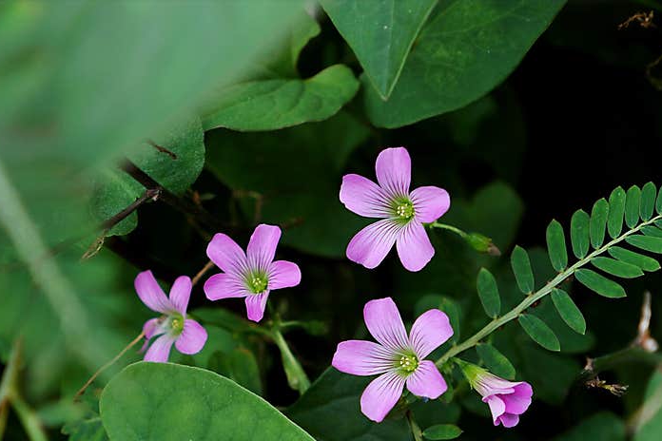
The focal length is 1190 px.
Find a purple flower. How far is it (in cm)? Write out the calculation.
Position in the image: (395, 356)
Edges: (361, 411), (434, 310)
Apparent size = sqrt((434 - 361)**2 + (411 - 310)**2) = 125 px
Physical size ~ 1.8 cm
Depth = focal length * physical size / apparent size = 1190 * 1.8 / 125 = 17.1 cm
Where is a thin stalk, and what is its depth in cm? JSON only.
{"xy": [539, 294], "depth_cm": 17.4}
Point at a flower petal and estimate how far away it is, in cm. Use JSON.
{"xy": [361, 357], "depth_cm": 17.8}
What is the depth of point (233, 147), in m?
0.220
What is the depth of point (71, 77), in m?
0.128
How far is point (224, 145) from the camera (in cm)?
21.8
